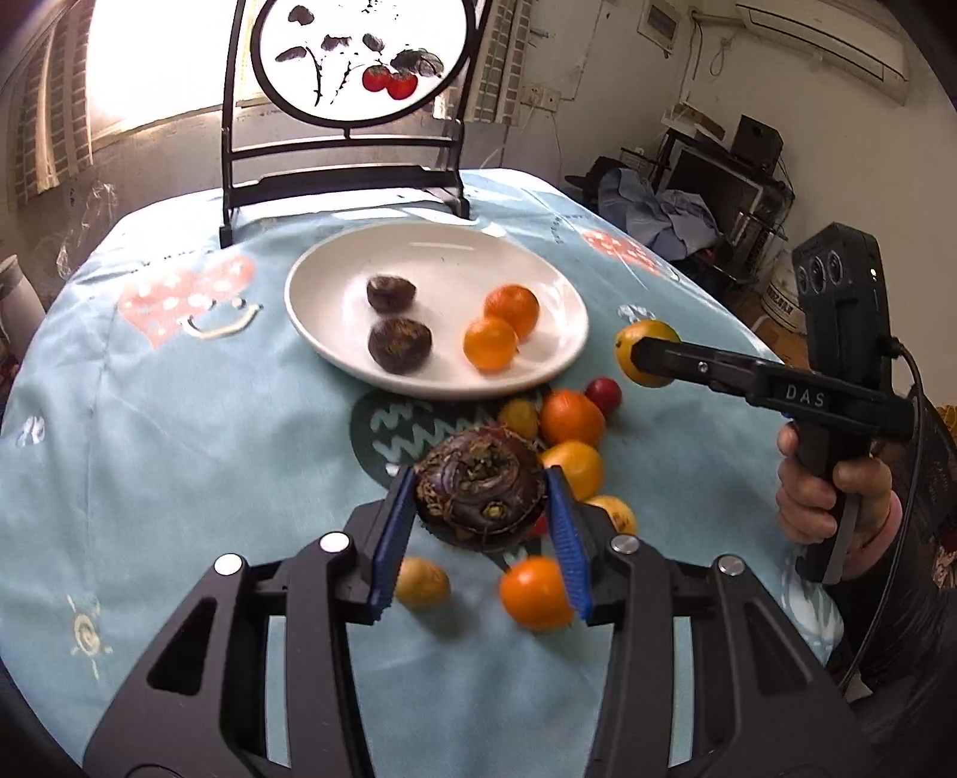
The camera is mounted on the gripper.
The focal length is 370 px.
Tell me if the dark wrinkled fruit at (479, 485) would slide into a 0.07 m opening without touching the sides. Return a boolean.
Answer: true
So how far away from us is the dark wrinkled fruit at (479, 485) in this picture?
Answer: approximately 103 mm
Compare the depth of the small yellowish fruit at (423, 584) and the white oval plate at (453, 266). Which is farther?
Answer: the white oval plate
